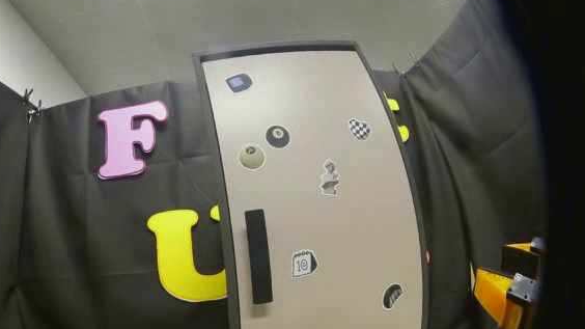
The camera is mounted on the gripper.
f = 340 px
The distance between the camera and the pale grey door @ (326, 238) comes out to 555 mm.
The surface at (84, 90) sits 3071 mm from the camera.
Measured from the camera, the surface at (197, 298) is 865 mm away.
Along the camera's viewing axis, the surface at (317, 24) is 2891 mm out.
In camera coordinates, the surface at (104, 139) has a depth of 1131 mm.
The estimated depth of the surface at (412, 131) from the camera is 1448 mm.
From the lens, the surface at (18, 92) is about 1167 mm away.
